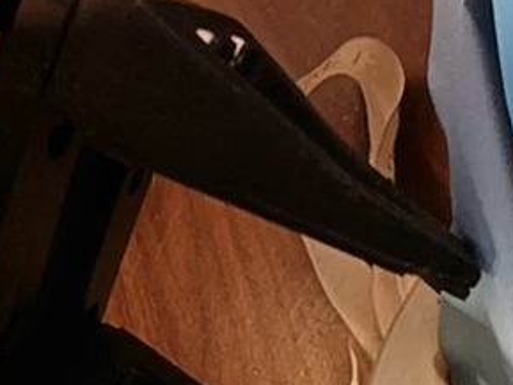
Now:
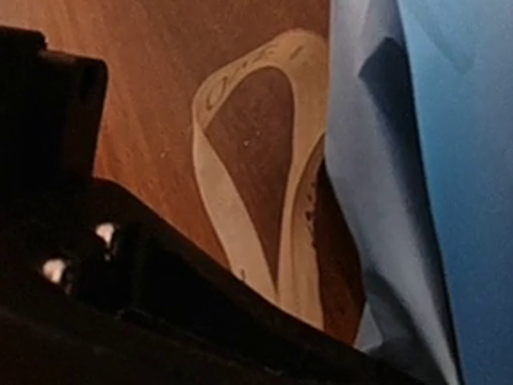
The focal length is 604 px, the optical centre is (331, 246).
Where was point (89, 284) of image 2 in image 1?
moved
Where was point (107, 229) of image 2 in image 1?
moved
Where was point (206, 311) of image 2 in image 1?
moved
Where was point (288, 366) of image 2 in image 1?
moved
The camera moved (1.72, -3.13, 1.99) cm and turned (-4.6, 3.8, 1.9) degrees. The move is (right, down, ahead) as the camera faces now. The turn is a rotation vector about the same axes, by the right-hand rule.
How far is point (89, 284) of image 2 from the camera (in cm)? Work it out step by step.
In image 1: it moved, so can't triangulate
Depth: about 9.5 cm
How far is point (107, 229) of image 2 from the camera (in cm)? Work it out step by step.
In image 1: it moved, so can't triangulate
Depth: about 10.0 cm
